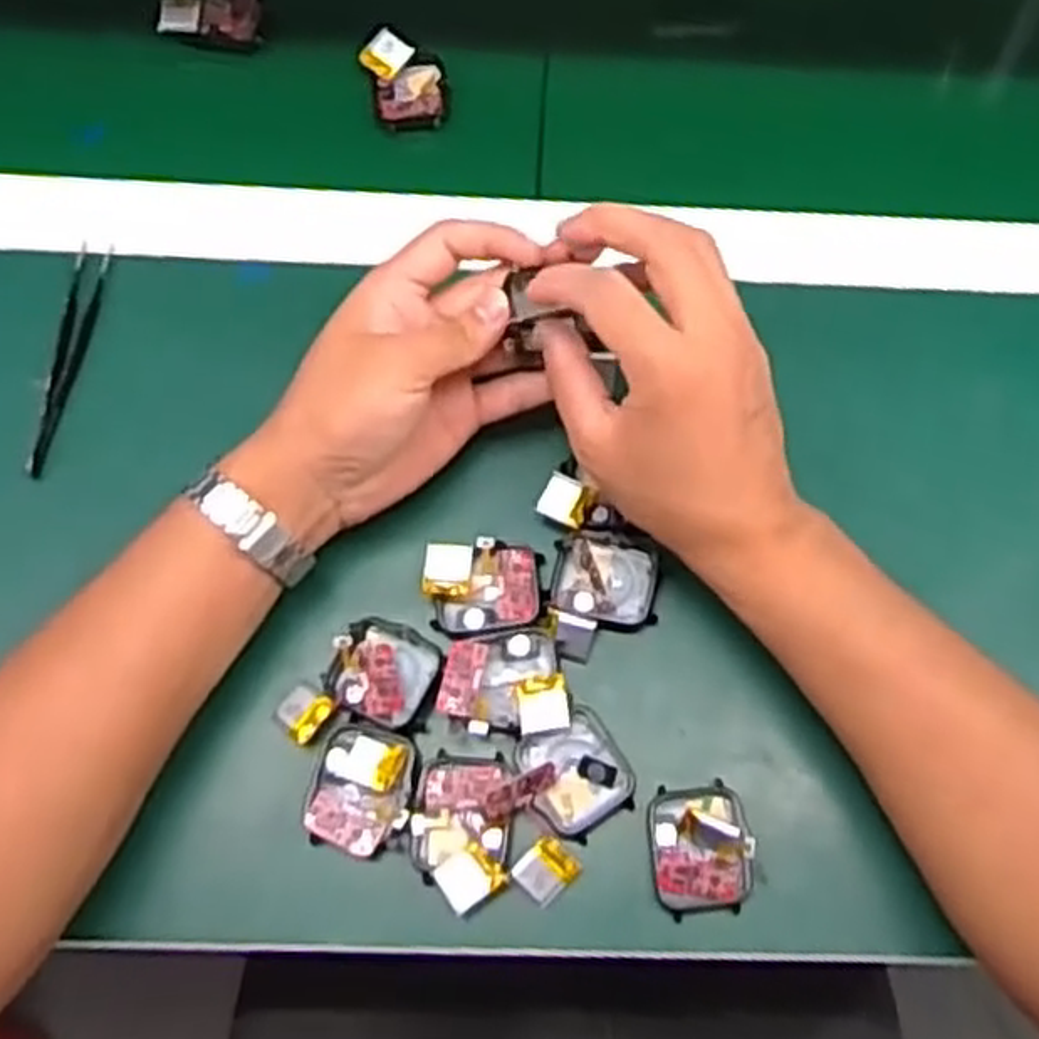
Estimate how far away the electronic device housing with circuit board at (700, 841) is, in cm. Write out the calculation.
Edge pixels: (717, 778), (717, 909)
Real size ≈ 5.1 cm
Size in the image = 909 − 778 = 131 px
Focal length ≈ 1120 px
Distance from the camera = focal length × real size / size in the image = 1120 × 5.1 / 131 = 43.6 cm
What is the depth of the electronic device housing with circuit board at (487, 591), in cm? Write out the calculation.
Edge pixels: (424, 587), (541, 587)
Real size ≈ 4.9 cm
Size in the image = 541 − 424 = 117 px
Distance from the camera = focal length × real size / size in the image = 1120 × 4.9 / 117 = 46.9 cm
